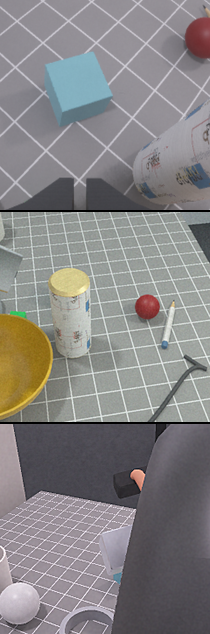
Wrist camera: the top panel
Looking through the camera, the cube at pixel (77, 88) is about 0.21 m away.
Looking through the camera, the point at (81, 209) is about 0.22 m away.
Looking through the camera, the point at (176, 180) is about 0.17 m away.
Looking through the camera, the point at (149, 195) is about 0.22 m away.
